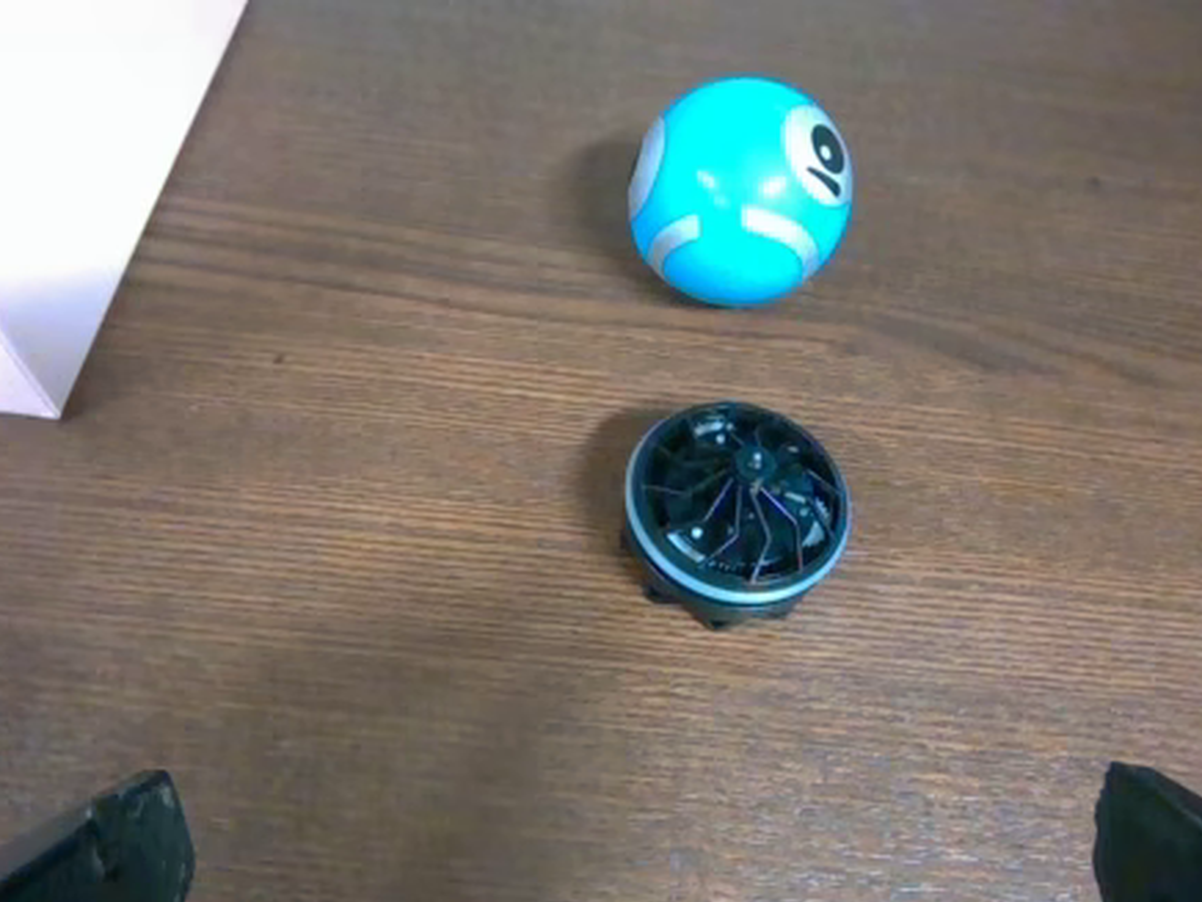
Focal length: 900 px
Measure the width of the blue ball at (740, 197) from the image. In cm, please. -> About 6 cm.
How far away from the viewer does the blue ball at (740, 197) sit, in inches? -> About 9 in.
